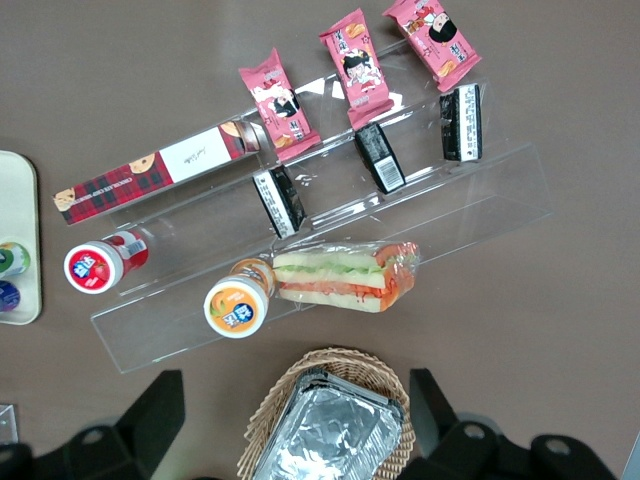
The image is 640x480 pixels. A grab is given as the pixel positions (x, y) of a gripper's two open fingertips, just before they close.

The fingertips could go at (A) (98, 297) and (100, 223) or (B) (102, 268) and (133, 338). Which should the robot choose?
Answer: A

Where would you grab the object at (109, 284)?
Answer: [[89, 231], [122, 292]]

